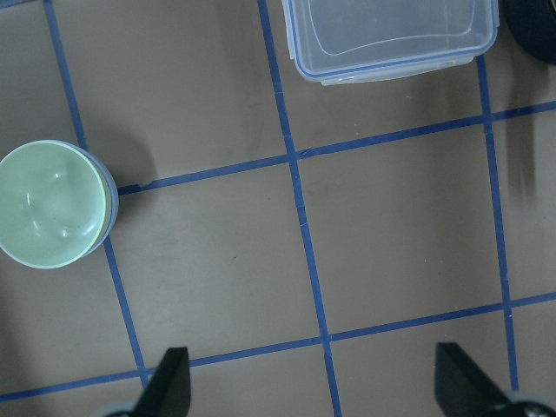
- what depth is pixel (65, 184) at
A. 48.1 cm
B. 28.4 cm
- A
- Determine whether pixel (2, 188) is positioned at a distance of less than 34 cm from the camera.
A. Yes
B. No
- B
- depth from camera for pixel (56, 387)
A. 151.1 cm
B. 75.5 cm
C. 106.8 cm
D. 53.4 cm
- D
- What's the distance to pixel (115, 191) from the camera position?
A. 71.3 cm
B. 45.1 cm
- B
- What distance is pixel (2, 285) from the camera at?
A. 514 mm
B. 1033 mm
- A
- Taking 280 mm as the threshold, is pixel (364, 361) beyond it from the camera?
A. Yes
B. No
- A
